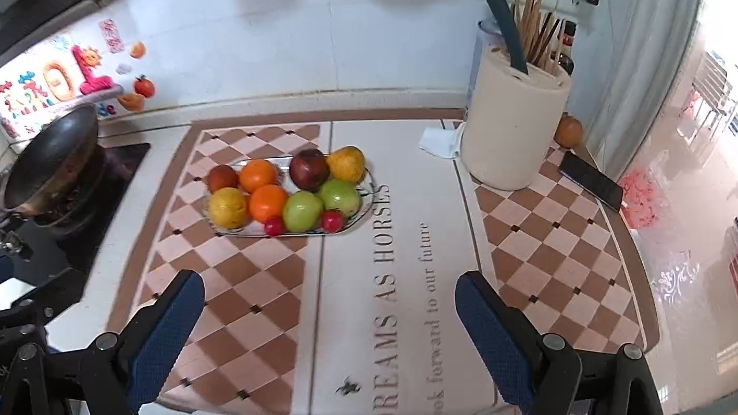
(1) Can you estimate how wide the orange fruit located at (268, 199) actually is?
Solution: It's about 5 centimetres across.
